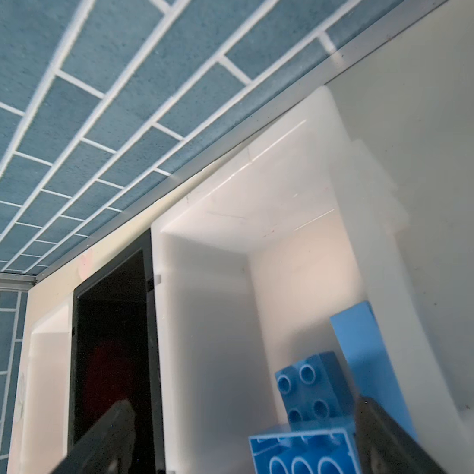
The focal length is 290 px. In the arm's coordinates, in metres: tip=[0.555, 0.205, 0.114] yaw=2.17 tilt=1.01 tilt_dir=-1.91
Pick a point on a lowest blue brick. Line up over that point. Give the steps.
Lowest blue brick: pixel (306, 466)
Spot straight below the gripper: (335, 387)
Gap right in the image ≈ -0.007 m
Gap up in the image ≈ -0.028 m
Image right, in the arm's axes = (cos(yaw), sin(yaw)) = (cos(2.17), sin(2.17)) = (-0.564, 0.826)
Image up, in the arm's axes = (-sin(yaw), cos(yaw)) = (-0.826, -0.564)
Move = gap right × image right + gap up × image up = -0.007 × (-0.564, 0.826) + (-0.028) × (-0.826, -0.564) = (0.027, 0.010) m
Target = tip + move = (0.555, 0.205) + (0.027, 0.010) = (0.582, 0.215) m
Distance to move = √(0.027² + 0.010²) = 0.029 m
Lined up before moving (within 0.02 m)? 0.029 ≥ 0.02, so no
